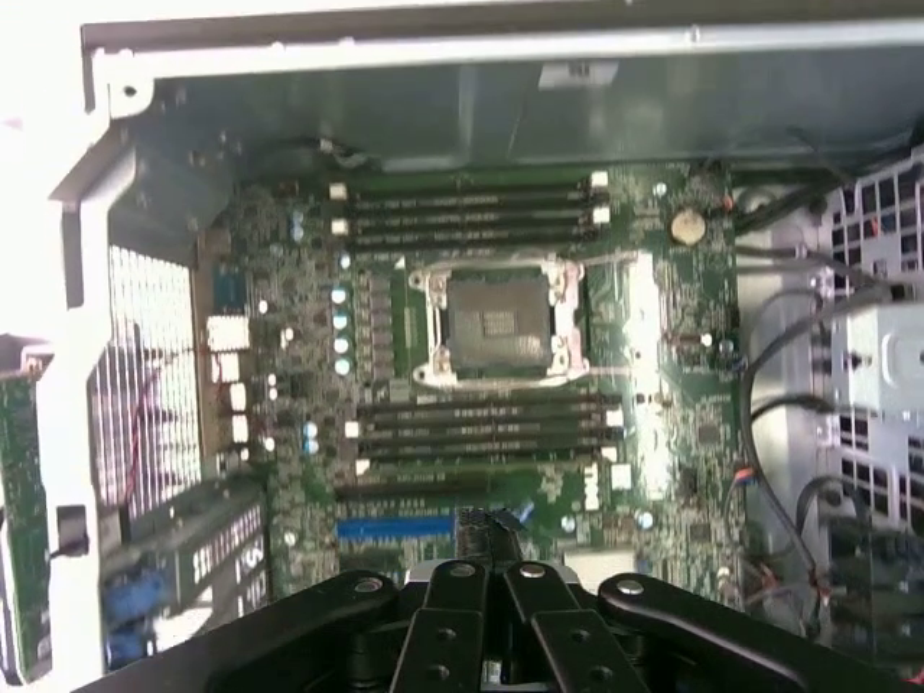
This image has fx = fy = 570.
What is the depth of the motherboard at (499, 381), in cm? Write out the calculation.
Real span: about 28.8 cm
Opposite edges: (246, 381), (735, 381)
Apparent span = 735 - 246 = 489 px
Distance = focal length * real span / apparent span = 570 * 28.8 / 489 = 33.6 cm
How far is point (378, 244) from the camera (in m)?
0.332
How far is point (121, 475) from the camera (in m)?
0.225
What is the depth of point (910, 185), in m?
0.283
